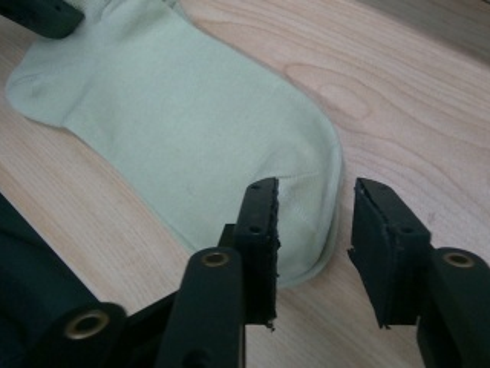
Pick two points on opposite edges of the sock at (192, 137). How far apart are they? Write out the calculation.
Actual size ≈ 7.9 cm
Endpoints: (143, 198), (253, 62)
Size in pixels = √((253 - 143)² + (198 - 62)²) = 175 px
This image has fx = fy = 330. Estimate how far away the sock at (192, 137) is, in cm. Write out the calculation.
Distance = focal length × actual size / size in pixels = 330 × 7.9 / 175 = 14.9 cm
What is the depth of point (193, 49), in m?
0.162
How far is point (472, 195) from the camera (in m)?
0.123
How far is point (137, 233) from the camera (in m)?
0.146
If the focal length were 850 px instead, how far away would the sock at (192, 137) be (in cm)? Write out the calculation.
Distance = focal length × actual size / size in pixels = 850 × 7.9 / 175 = 38.4 cm
